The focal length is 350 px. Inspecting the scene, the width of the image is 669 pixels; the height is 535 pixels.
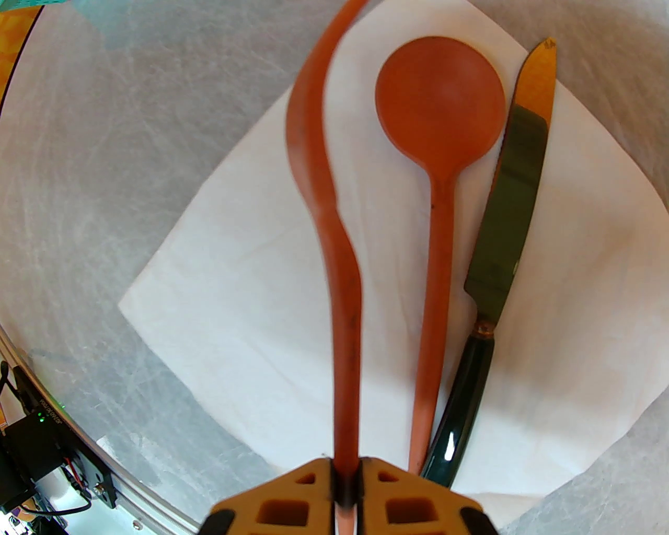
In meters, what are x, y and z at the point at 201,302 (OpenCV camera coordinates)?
(-0.060, 0.006, 0.144)

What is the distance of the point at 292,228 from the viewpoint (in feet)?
0.414

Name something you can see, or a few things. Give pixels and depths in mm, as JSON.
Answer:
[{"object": "reddish-brown spoon", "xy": [438, 105], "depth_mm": 90}, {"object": "white paper napkin", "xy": [235, 293], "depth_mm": 138}, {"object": "orange fork", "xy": [334, 251], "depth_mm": 82}, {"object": "knife", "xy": [514, 172], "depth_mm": 99}]

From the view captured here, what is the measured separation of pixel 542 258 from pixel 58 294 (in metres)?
0.286

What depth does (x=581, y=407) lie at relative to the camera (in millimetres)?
106

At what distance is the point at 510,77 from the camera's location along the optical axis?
9.4cm

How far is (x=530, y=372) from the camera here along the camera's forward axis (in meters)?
0.111

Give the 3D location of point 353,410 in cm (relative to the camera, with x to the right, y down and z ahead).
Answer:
(0.3, 3.0, 8.2)

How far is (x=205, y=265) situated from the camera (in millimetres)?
140

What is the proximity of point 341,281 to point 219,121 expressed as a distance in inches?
3.85

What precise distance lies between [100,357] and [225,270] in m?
0.128

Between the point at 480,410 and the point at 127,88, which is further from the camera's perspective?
the point at 127,88

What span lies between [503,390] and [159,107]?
19.6cm

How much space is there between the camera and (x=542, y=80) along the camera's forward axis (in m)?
0.089

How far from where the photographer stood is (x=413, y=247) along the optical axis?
0.115 meters

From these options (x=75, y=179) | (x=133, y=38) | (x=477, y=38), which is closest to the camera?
(x=477, y=38)

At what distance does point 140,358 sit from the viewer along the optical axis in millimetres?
168
